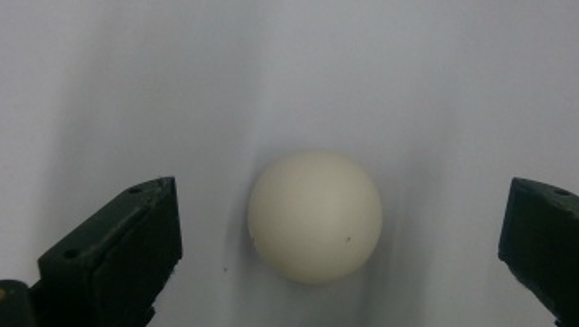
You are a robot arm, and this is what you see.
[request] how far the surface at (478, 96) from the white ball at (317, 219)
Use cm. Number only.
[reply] 8.6
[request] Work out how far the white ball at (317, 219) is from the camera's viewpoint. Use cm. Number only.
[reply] 9.9
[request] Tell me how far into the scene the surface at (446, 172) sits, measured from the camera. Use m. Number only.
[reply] 0.135
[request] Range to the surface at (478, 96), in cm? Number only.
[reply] 13.7
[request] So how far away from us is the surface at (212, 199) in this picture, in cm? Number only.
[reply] 14.3
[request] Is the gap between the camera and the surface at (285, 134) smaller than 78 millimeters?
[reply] no
